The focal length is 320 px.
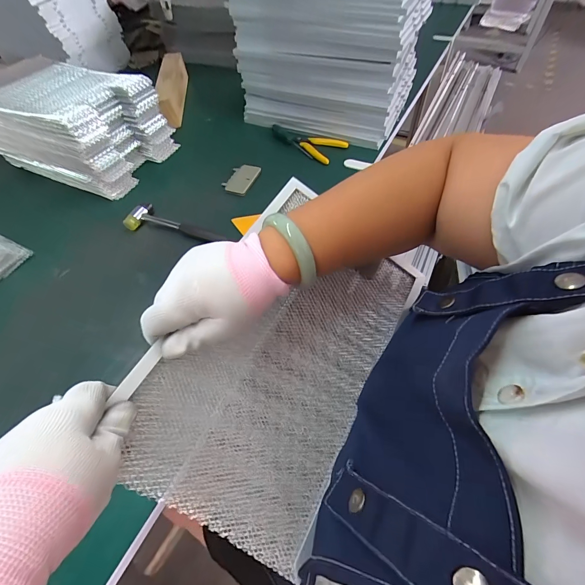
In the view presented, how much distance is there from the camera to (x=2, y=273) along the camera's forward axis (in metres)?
0.526

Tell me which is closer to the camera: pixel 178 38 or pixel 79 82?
pixel 79 82

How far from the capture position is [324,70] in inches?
24.13

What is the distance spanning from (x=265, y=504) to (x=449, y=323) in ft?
0.712

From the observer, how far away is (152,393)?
10.09 inches

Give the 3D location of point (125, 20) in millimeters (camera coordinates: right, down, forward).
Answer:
(-628, -1023, 1194)

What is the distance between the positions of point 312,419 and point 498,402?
177 millimetres

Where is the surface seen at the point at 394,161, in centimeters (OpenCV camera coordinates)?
(9.1, -11.6, 28.1)

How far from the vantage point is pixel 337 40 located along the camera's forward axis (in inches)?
21.94

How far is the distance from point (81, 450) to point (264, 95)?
0.749 meters

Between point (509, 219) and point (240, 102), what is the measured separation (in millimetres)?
696

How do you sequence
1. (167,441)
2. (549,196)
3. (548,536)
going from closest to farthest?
(548,536) < (549,196) < (167,441)

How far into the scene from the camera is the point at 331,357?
0.334m

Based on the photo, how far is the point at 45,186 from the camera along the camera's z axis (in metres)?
0.662

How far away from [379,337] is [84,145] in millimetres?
580

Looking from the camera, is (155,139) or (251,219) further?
(155,139)

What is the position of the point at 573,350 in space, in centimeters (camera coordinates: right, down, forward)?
(14.0, 2.9, 15.8)

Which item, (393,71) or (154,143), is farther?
(154,143)

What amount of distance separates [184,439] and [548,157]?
0.347 metres

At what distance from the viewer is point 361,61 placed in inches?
22.84

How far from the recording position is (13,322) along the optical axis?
0.495m

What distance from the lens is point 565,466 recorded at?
0.423ft

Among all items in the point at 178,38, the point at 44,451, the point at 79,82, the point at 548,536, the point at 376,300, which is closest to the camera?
the point at 548,536
